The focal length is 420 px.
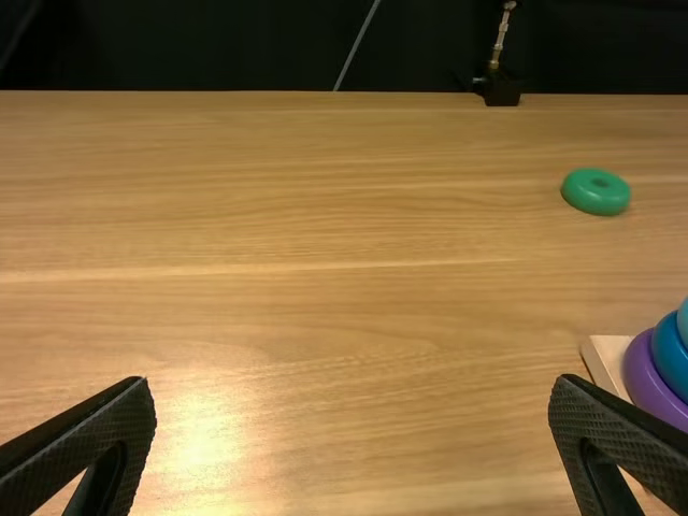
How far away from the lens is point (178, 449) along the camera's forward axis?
209 millimetres

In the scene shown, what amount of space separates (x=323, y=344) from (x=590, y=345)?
16.1cm

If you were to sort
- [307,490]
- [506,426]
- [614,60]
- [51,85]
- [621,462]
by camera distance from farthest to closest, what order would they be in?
[614,60], [51,85], [506,426], [307,490], [621,462]

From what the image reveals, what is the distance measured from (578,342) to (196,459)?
23.8cm

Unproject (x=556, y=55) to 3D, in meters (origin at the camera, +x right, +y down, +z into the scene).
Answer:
(0.303, -0.292, 0.605)

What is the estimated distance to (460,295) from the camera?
299 millimetres

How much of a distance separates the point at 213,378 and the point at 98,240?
0.168m

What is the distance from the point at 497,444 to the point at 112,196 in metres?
0.361

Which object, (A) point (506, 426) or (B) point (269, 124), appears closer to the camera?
(A) point (506, 426)

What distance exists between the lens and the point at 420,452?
0.214 metres

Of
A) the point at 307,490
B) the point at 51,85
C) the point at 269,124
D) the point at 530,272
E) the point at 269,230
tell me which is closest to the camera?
the point at 307,490

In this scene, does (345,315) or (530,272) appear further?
(530,272)

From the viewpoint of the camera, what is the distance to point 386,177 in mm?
415

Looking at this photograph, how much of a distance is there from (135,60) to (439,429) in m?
0.585

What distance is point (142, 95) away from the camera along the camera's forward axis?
0.549 meters

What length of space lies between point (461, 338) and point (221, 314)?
15.7 centimetres

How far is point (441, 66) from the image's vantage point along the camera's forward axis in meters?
0.599

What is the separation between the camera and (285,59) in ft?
1.873

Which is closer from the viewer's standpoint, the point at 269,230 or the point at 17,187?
the point at 269,230

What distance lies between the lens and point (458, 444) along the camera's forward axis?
21.7cm

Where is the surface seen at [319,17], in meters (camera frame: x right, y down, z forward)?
(-0.037, -0.316, 0.553)

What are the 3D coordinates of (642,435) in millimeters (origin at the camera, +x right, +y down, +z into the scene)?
(44, 27, 62)

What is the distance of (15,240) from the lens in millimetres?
322
